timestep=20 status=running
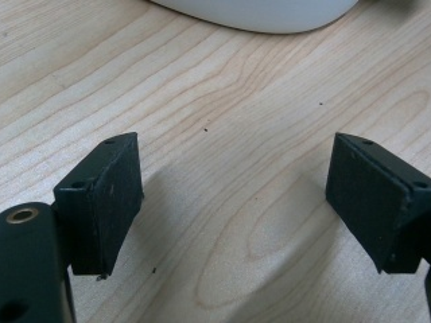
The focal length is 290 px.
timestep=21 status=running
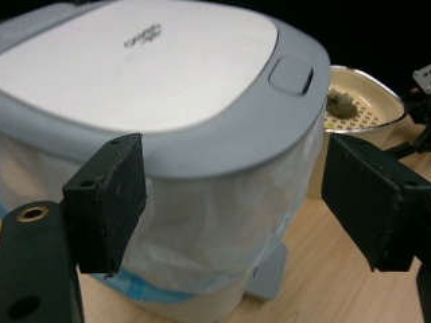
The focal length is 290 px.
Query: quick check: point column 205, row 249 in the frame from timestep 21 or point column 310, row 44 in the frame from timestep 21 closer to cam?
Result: Point column 205, row 249 in the frame from timestep 21, by the look of it.
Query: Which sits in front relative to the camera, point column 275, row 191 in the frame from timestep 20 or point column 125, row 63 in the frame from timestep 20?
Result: That's point column 275, row 191 in the frame from timestep 20.
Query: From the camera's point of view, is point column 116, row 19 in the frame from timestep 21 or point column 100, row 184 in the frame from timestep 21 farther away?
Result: I'd go with point column 116, row 19 in the frame from timestep 21.
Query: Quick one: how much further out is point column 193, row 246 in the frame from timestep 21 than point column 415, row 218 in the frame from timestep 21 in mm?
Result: Estimated 76 mm.
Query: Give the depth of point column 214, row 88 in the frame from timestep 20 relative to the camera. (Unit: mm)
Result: Roughly 126 mm from the viewpoint.
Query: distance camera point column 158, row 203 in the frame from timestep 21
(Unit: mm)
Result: Depth: 132 mm.
